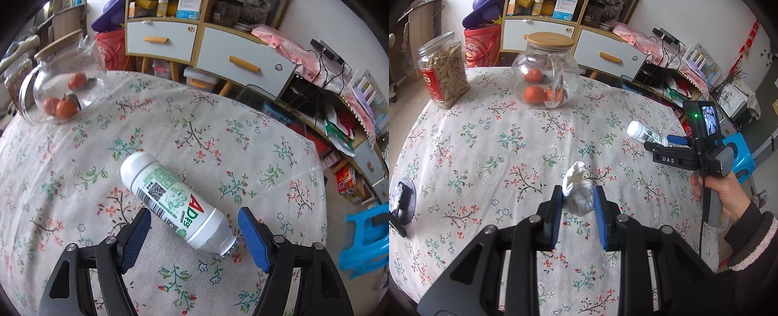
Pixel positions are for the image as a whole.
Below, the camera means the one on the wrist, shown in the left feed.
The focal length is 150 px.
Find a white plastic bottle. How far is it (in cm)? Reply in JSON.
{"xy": [174, 199], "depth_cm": 10.5}
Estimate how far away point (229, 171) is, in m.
0.164
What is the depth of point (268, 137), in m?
0.203
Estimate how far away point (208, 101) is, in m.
0.213
